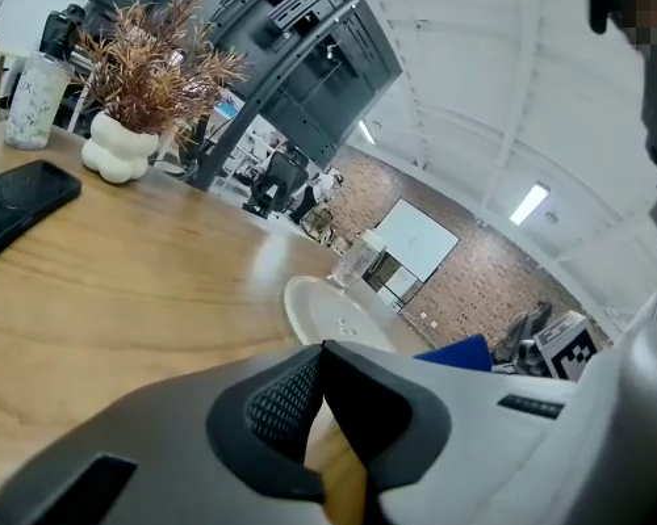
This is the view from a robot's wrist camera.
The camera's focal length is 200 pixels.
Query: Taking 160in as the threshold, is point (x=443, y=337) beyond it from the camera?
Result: no
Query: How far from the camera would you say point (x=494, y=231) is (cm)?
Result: 300
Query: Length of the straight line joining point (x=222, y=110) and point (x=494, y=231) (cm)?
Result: 480
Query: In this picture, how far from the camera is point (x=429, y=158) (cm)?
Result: 334
